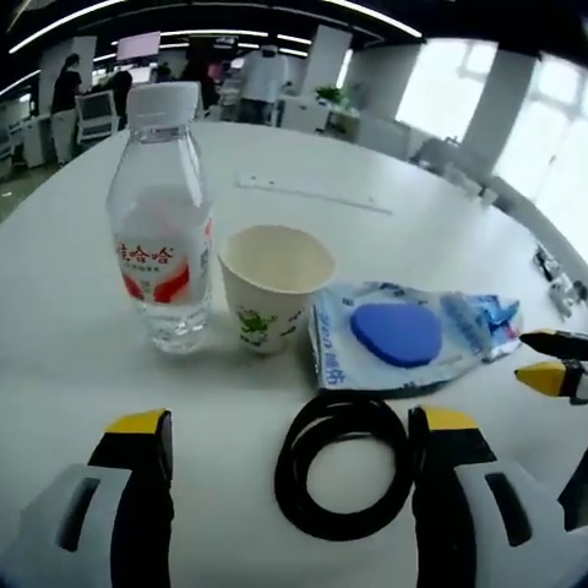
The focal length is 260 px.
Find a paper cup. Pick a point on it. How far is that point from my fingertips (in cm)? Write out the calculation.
Where the fingertips would meet: pixel (278, 402), depth ~ 12.4 cm
Paper cup: pixel (276, 266), depth ~ 19.0 cm
Forward = object depth - fingertip depth = 19.0 - 12.4 = 6.6 cm
Right of the fingertips ~ -0.3 cm
Down from the fingertips ~ -7.7 cm
Straight-line distance = sqrt(forward**2 + right**2 + down**2) = sqrt(6.6**2 + (-0.3)**2 + (-7.7)**2) = 10.1 cm
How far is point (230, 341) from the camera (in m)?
0.208
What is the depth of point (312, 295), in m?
0.154
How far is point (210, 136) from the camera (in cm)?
59.9
